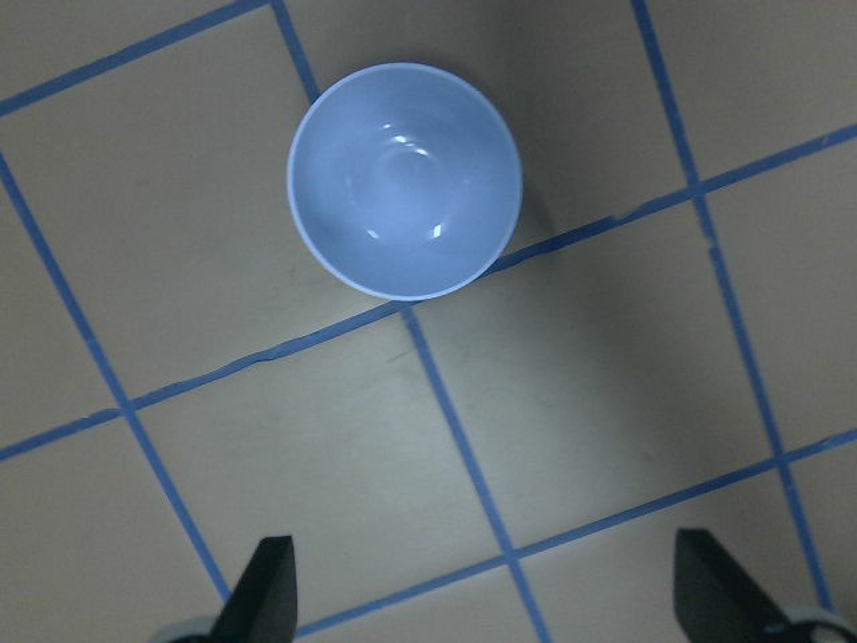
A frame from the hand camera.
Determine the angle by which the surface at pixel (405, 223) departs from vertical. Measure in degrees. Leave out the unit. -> 84
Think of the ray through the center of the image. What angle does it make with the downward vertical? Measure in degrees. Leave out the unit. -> 11
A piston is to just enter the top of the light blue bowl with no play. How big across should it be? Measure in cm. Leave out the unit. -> 14.4
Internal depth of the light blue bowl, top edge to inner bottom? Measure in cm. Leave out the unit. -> 6.3
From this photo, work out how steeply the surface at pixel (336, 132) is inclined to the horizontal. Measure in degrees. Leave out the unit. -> 63
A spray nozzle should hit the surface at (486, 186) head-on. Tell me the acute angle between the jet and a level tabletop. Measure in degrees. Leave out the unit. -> 28
